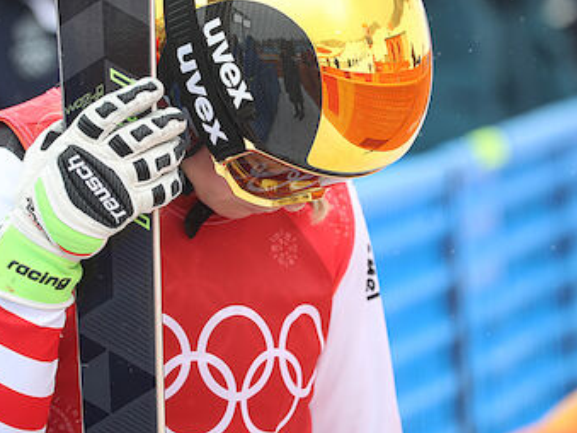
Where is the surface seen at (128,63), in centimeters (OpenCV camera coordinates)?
(-24, -23, 443)

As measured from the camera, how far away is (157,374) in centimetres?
448

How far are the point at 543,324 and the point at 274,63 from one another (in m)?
7.57

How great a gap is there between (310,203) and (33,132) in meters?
0.68

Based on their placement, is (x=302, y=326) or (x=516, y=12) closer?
(x=302, y=326)

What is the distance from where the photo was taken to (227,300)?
483cm

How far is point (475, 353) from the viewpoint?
1098 centimetres

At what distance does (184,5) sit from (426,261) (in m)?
5.99

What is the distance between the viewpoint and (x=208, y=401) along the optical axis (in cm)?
482

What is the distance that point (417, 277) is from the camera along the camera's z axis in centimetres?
1034

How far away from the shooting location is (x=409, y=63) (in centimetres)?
448

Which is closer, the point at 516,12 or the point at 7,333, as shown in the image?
the point at 7,333

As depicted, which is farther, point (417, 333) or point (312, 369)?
point (417, 333)

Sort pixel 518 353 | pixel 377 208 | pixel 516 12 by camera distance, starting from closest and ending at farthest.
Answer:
pixel 377 208 < pixel 518 353 < pixel 516 12

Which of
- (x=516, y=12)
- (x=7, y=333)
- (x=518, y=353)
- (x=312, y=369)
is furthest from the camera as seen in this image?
(x=516, y=12)

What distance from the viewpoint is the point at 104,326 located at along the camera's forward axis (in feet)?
14.7

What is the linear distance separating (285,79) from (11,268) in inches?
20.4

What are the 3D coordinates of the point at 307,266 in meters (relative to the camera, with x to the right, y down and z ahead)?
(0.03, 0.08, 5.00)

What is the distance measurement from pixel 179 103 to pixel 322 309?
1.94 ft

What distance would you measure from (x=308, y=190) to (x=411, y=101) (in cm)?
26

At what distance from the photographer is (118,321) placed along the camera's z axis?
446 cm

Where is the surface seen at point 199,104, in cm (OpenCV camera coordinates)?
(-13, -17, 451)

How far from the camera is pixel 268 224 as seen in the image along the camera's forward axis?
4.99 meters
